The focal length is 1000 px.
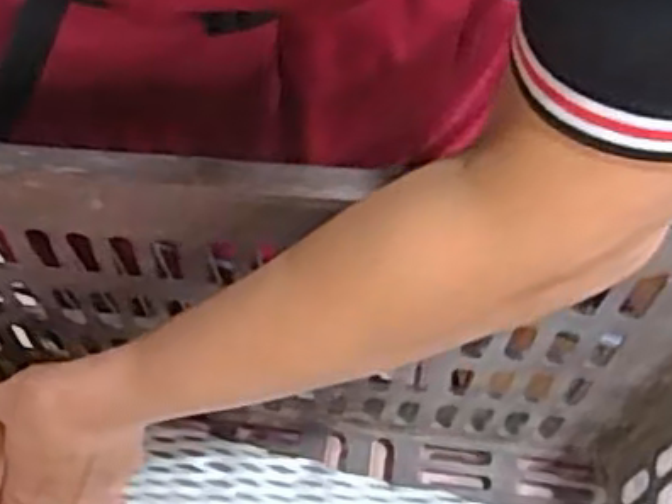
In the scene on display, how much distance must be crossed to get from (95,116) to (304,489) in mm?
235

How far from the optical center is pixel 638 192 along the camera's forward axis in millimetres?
265

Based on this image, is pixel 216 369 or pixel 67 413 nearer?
pixel 216 369

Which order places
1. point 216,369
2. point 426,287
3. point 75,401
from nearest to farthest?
1. point 426,287
2. point 216,369
3. point 75,401

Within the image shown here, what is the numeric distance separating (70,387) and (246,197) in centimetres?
12.2

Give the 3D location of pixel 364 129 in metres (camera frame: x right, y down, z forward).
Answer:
(0.012, -0.059, 0.499)

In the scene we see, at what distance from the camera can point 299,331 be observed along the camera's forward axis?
0.325 metres

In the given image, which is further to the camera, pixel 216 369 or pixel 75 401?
pixel 75 401

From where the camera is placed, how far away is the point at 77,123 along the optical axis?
0.450m

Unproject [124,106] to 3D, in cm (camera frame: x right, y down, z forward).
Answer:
(-9.4, -6.5, 43.9)

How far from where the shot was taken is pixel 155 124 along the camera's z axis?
457 mm

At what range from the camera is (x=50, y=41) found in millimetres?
410

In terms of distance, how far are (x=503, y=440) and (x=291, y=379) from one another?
0.845ft

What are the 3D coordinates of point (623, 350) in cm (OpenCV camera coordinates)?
(12.2, 4.4, 45.5)

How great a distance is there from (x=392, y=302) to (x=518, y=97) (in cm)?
6.9

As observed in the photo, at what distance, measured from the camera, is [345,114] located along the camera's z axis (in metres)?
0.468

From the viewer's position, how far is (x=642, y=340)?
0.444m

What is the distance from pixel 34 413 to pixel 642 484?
0.313m

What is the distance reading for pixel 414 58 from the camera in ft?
1.457

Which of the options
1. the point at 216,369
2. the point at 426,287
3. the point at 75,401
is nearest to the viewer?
the point at 426,287

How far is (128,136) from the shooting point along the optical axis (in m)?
0.467

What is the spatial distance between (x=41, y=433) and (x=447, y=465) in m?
0.237
